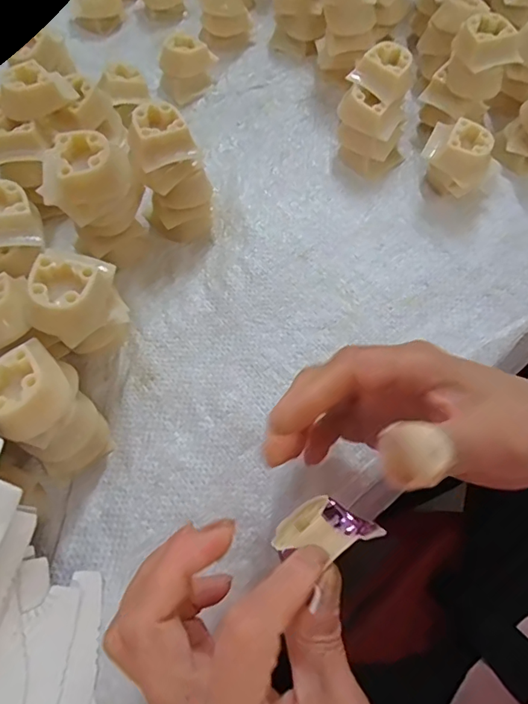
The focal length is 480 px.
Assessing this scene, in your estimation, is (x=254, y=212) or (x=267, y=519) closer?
(x=267, y=519)

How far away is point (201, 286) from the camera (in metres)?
0.330

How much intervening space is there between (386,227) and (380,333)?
0.089 metres

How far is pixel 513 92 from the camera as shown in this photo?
0.384m

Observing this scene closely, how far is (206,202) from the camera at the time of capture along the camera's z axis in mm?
324

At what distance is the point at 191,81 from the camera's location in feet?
1.342

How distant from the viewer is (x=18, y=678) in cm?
22.0

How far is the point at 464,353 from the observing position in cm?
30.8

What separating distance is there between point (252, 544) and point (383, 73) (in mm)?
323

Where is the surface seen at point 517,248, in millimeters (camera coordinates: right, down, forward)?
(180, -74, 341)

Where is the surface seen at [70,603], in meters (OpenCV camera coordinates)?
(-0.095, 0.123, 0.235)

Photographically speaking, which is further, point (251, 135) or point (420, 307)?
point (251, 135)

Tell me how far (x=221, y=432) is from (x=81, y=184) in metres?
0.159

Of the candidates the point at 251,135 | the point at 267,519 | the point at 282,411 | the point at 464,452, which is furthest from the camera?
the point at 251,135

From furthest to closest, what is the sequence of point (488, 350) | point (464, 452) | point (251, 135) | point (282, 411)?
point (251, 135) → point (488, 350) → point (282, 411) → point (464, 452)

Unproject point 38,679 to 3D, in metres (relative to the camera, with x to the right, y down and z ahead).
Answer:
(-0.104, 0.151, 0.221)

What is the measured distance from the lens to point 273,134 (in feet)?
1.295

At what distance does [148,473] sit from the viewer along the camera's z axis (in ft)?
0.899

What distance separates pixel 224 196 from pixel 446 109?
0.598 feet

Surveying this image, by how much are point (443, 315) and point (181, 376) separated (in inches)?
7.01

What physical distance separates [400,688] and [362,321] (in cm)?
29.1

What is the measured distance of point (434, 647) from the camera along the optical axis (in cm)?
38.3
